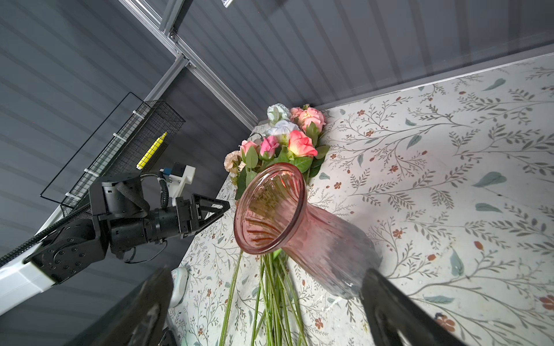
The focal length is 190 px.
What's the grasp width for the salmon-pink rose at (301, 147) (metres)? Answer in a sentence.
It measures about 0.053 meters.
Calculate the distance from the green stem at (233, 282) to the yellow marker at (158, 142). [metres] Tell me briefly.
Estimated: 0.413 meters.
How far does the camera sit from the salmon-pink rose at (301, 147) (metres)? Answer in a sentence.
The depth is 0.448 meters.
i need the depth for the yellow marker
[metres] Answer in a sentence.
The depth is 0.562 meters.
